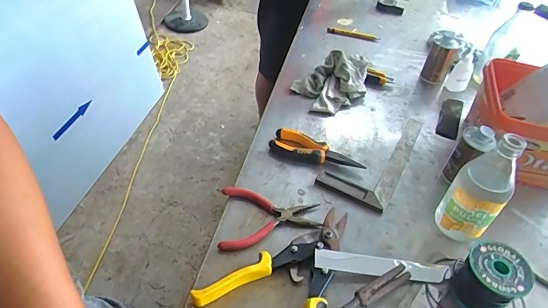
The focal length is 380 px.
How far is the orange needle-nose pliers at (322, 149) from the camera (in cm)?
63.2
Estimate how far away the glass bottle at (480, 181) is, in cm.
49.7
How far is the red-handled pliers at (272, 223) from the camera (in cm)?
54.1
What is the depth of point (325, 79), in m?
0.73
